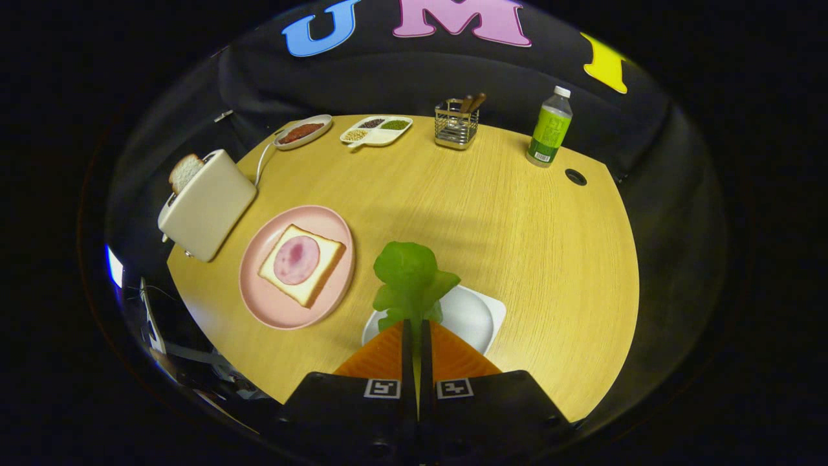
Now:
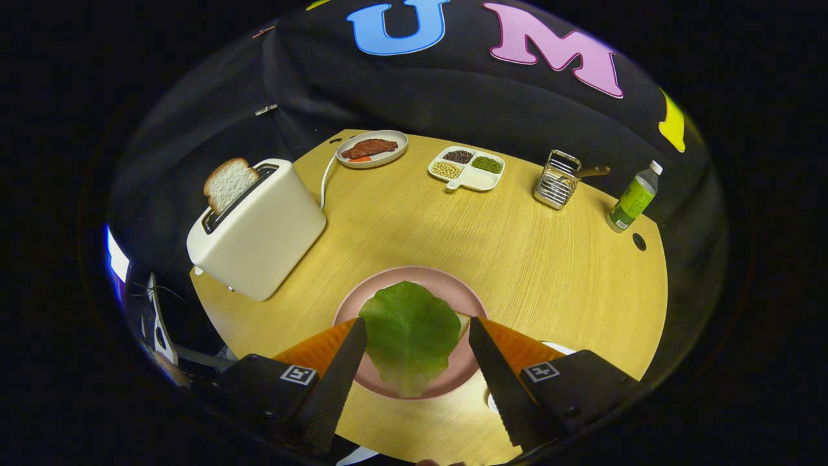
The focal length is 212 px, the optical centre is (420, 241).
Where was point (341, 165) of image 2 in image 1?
[277, 149]
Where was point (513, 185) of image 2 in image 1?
[418, 137]
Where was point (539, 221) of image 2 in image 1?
[437, 160]
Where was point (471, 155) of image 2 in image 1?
[382, 121]
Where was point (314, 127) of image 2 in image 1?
[265, 124]
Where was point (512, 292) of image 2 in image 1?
[393, 222]
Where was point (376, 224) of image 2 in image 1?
[291, 187]
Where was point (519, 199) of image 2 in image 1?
[419, 147]
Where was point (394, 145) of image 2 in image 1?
[321, 125]
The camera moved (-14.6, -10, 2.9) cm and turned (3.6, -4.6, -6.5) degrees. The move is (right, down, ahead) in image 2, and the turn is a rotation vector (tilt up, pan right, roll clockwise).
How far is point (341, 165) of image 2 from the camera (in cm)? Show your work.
Same point in image 1: (277, 149)
Lens distortion: too large to triangulate
Estimated depth: about 49.9 cm
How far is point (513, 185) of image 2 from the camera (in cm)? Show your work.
Same point in image 1: (418, 137)
Lens distortion: too large to triangulate
Estimated depth: about 41.5 cm
